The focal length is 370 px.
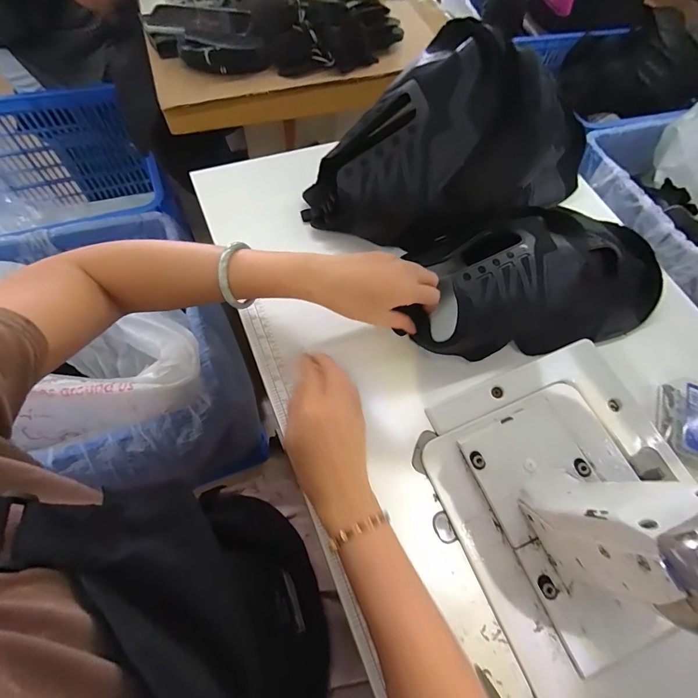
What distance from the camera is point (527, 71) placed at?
34.9cm

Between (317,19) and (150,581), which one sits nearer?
(150,581)

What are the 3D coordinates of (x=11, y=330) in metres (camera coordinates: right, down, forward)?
(-0.226, -0.012, 0.245)

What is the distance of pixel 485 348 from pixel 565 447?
0.120m

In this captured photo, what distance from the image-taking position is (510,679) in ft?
0.966

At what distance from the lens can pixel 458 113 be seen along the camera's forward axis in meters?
0.344

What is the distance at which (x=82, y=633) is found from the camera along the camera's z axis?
0.590 feet

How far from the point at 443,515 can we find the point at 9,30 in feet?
3.903

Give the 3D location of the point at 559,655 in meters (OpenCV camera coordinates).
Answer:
(0.171, 0.250, 0.297)

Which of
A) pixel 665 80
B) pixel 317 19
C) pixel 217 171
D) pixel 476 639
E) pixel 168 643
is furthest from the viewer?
pixel 665 80

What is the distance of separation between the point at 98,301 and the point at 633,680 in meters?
0.548

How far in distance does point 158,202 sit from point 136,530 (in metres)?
0.647

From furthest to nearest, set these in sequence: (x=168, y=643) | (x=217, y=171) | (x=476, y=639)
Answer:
(x=217, y=171) > (x=476, y=639) > (x=168, y=643)

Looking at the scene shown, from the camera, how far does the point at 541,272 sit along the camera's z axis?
392 millimetres

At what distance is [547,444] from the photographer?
1.152 feet

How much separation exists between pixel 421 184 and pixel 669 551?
349 millimetres

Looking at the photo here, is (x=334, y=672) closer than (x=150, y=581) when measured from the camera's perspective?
No

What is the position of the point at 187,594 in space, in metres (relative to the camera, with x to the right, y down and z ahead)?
(-0.109, 0.165, 0.246)

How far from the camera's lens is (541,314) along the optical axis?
40.2cm

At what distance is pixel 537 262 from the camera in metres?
0.390

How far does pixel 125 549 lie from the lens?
0.222 meters

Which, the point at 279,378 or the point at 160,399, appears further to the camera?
the point at 160,399

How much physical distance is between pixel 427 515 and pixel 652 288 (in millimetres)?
401
